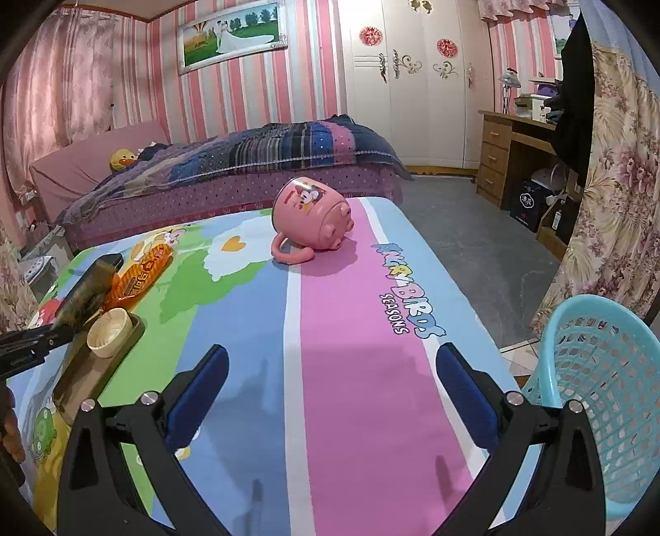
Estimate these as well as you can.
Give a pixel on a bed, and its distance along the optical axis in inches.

(231, 164), 37.0 inches

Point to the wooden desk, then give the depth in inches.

(507, 152), 53.1 inches

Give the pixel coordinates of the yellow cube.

I can't see the yellow cube here.

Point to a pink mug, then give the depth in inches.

(313, 218), 10.3 inches

